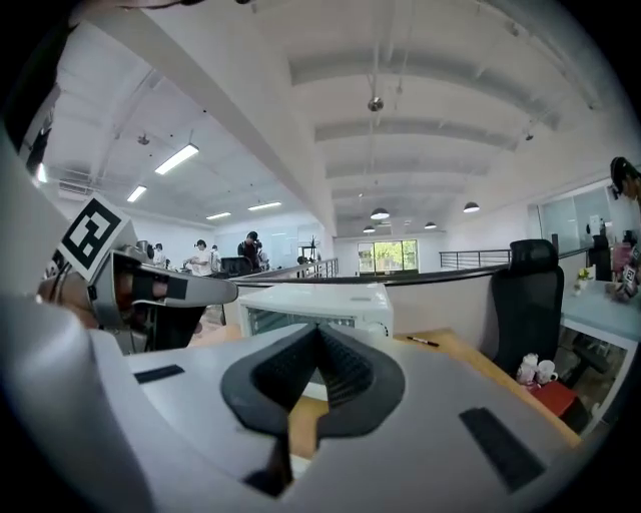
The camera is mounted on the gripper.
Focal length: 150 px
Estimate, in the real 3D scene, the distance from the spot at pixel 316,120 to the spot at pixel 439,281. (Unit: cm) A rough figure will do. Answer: 326 cm
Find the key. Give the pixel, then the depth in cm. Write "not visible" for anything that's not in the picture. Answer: not visible
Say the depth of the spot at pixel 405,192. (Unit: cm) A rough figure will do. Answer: 444 cm
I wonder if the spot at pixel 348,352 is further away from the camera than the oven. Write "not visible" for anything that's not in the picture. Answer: no
